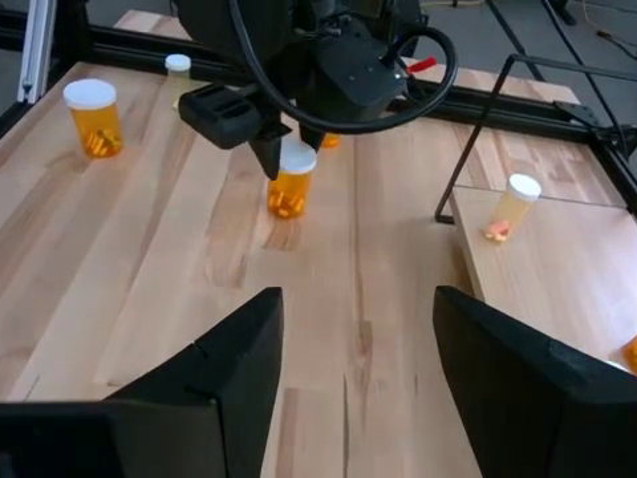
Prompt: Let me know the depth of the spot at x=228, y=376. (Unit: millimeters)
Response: 64 mm

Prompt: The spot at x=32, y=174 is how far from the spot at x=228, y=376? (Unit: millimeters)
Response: 450 mm

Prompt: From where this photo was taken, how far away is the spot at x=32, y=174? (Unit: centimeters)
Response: 41.9 cm

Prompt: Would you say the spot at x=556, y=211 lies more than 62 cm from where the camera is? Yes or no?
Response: no

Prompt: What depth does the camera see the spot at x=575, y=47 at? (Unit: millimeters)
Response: 3299 mm

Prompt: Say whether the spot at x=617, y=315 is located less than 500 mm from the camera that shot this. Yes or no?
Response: yes

